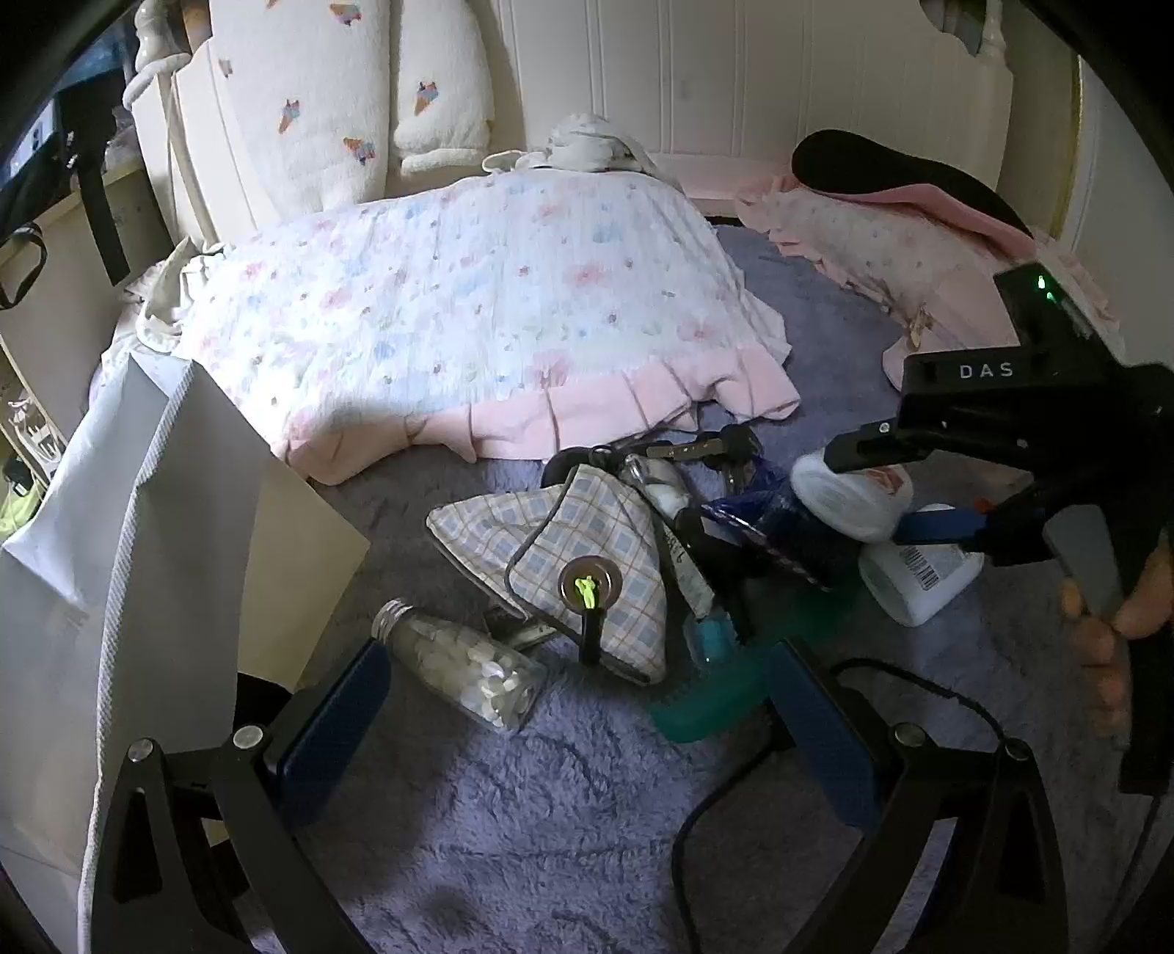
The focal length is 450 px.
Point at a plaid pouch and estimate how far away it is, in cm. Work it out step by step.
Position in the image: (511, 541)
Endpoints: (533, 617), (617, 480)
Apparent size = sqrt((617 - 533)^2 + (617 - 480)^2) = 161 px
Real size: about 7.0 cm
Distance = focal length * real size / apparent size = 450 * 7.0 / 161 = 19.6 cm
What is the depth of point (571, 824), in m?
0.16
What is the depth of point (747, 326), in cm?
27.6
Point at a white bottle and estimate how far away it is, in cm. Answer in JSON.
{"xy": [910, 581], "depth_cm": 19.2}
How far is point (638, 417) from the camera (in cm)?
27.4
